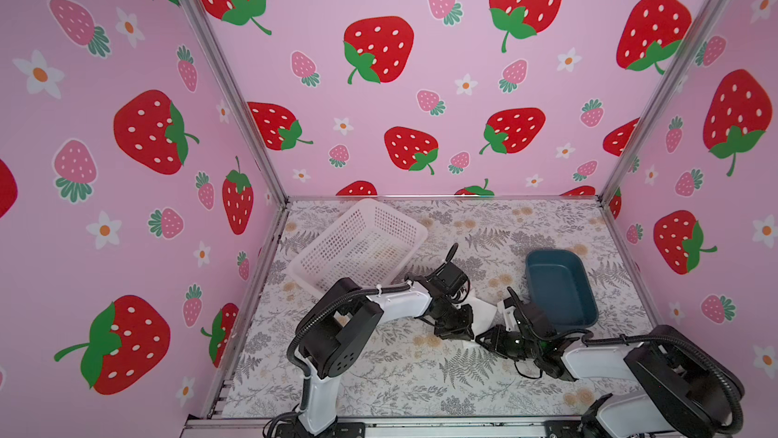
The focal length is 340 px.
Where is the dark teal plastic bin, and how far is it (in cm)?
(558, 282), 101.0 cm
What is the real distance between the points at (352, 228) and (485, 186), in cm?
50.8
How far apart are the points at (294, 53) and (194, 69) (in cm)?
23.7
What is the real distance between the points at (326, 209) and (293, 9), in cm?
60.7
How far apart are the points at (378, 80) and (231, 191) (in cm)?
52.4
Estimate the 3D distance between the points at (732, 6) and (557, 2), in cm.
39.0
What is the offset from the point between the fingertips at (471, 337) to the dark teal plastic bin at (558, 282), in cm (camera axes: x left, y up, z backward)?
-27.6, 12.8, -11.6
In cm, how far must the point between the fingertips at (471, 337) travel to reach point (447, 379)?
12.2
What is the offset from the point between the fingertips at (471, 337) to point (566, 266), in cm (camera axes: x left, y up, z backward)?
-30.6, 17.2, -13.6
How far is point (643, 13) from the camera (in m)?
0.828
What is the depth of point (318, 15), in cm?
81.9
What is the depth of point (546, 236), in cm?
113.8
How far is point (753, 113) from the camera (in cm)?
70.6
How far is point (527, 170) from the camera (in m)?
1.187
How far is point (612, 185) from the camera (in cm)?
122.1
